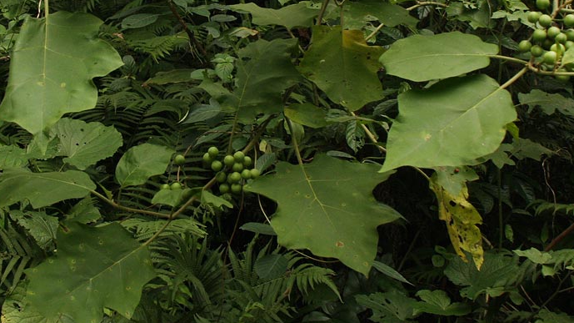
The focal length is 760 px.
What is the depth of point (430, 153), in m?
0.818
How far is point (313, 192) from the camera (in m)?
1.048
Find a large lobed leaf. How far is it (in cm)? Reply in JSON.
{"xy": [86, 277], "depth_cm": 103.7}
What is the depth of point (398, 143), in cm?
82.9
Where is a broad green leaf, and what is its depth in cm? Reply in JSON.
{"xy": [327, 209], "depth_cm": 102.3}
